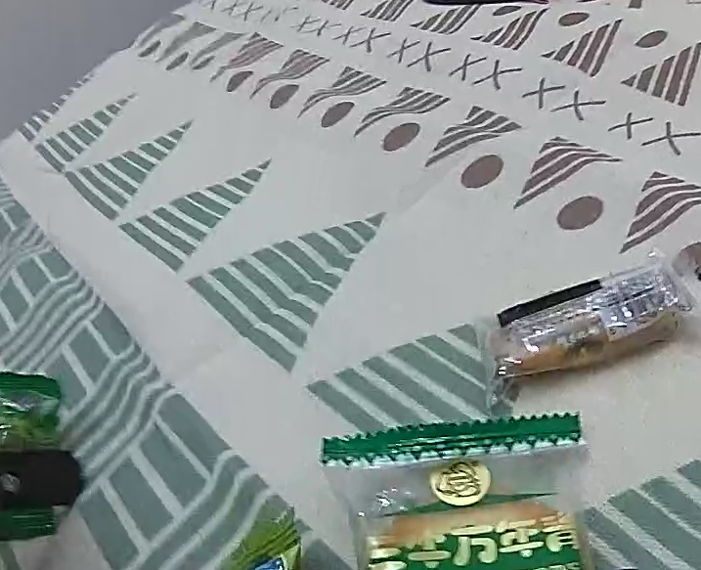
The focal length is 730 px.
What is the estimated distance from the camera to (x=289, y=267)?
26.8cm

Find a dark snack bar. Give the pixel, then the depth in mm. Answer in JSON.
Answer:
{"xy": [593, 324], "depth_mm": 184}

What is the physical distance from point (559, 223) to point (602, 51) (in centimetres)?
12.5

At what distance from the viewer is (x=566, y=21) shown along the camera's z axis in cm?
34.4

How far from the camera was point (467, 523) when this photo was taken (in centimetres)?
13.2

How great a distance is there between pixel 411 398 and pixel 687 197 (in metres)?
0.12

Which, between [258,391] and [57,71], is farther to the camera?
[57,71]

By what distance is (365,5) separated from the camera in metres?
0.43

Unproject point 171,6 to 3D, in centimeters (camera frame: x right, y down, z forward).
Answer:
(-38.9, -59.4, 144.1)

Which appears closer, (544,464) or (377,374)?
(544,464)

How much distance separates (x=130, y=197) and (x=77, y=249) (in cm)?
3.7

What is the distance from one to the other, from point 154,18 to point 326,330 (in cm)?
138.7

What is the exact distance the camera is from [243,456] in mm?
211

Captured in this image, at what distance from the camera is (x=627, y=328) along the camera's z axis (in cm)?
18.3

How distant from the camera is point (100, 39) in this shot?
1374 millimetres

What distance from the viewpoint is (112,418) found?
9.67 inches

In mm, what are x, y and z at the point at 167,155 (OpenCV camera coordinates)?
(-96, -69, 371)

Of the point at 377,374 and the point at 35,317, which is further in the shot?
the point at 35,317
